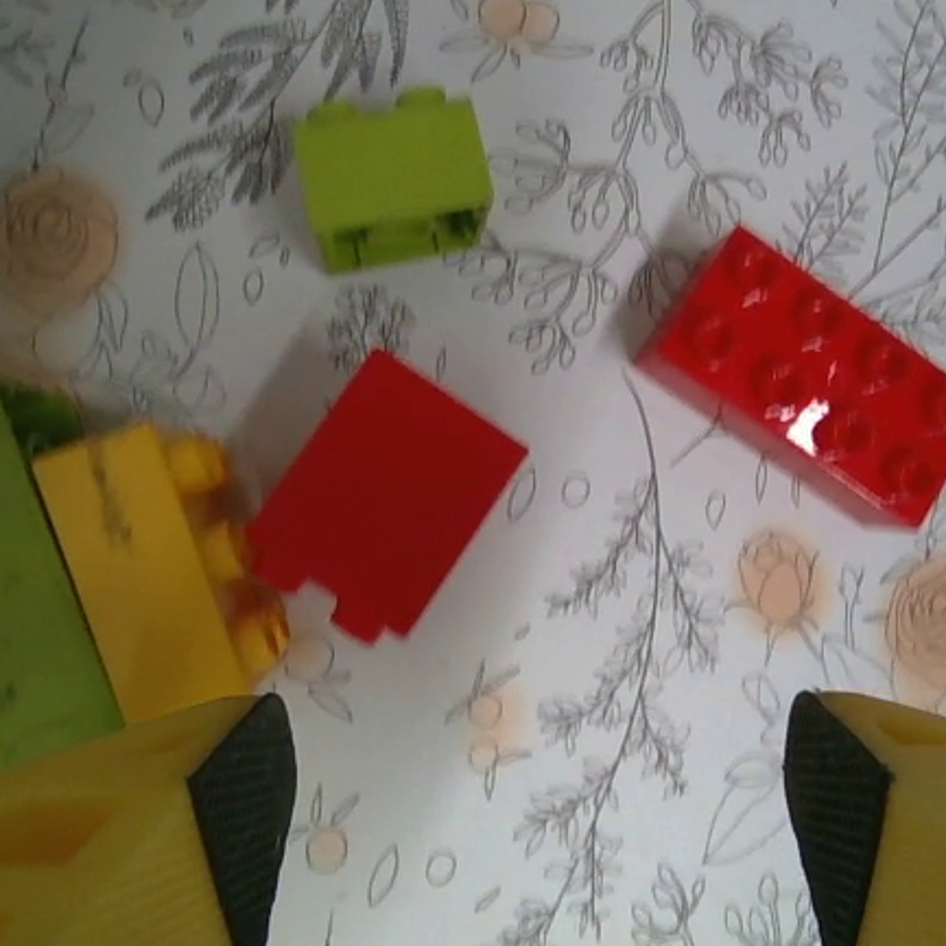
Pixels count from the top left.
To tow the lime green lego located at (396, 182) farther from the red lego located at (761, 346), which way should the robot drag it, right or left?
left

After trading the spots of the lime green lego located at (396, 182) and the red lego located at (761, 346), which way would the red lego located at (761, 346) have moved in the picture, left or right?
left

